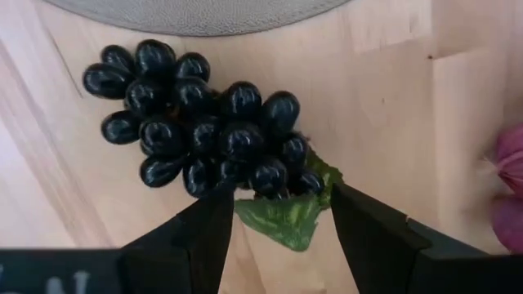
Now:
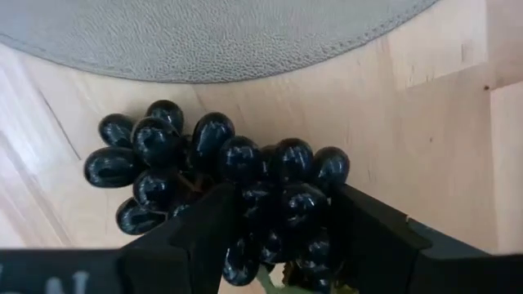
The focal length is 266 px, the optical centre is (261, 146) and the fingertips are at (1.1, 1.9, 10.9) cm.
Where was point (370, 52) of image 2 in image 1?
[332, 18]
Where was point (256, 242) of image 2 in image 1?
[215, 166]
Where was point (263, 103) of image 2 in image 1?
[240, 56]
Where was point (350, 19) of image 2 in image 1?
out of view
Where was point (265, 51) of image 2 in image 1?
[242, 11]
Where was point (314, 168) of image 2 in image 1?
[262, 108]
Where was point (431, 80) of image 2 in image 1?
[384, 46]
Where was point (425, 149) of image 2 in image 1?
[377, 109]
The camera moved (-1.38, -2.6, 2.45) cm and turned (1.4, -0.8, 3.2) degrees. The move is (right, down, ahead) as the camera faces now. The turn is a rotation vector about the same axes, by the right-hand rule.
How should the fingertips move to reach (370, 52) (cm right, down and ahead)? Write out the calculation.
Same point in image 1: (332, 18)
Lens distortion: small
Without the rotation = (332, 18) rotated by (-1.4, 0.8, -3.2) degrees = (328, 22)
Disparity in x = 328 − 370 = -42 px
Pixels from centre = 328 − 261 = 67 px
Depth = (focal length × move right − pixels from centre × move ahead) / disparity = (266 × (-1.38) − 67 × 2.45) / (-42) = (-367.08 − 164.15) / (-42) = -531.23 / (-42) = 12.6 cm
Right of the camera = (x − centre x) × depth / focal length = (370 − 261) × 12.6 / 266 = 5.2 cm
Down from the camera = (y − centre y) × depth / focal length = (52 − 146) × 12.6 / 266 = -4.5 cm
From the fingertips = (right, down, depth) − fingertips = (5.2, -4.5, 12.6) − (1.1, 1.9, 10.9) = (4.1, -6.4, 1.7) cm
If I closed now, would that point be between the fingertips? no
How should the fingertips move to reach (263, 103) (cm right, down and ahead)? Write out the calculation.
Same point in image 1: (240, 56)
Lens distortion: small
Without the rotation = (240, 56) rotated by (-1.4, 0.8, -3.2) degrees = (239, 64)
Disparity in y = 64 − 103 = -39 px
Pixels from centre = 64 − 146 = -82 px
Depth = (focal length × move down − pixels from centre × move ahead) / disparity = (266 × (-2.6) − (-82) × 2.45) / (-39) = (-691.6 − (-200.9)) / (-39) = -490.7 / (-39) = 12.6 cm
Right of the camera = (x − centre x) × depth / focal length = (263 − 261) × 12.6 / 266 = 0.1 cm
Down from the camera = (y − centre y) × depth / focal length = (103 − 146) × 12.6 / 266 = -2.0 cm
From the fingertips = (right, down, depth) − fingertips = (0.1, -2.0, 12.6) − (1.1, 1.9, 10.9) = (-1.0, -3.9, 1.7) cm
If I closed now, would that point be between the fingertips? no
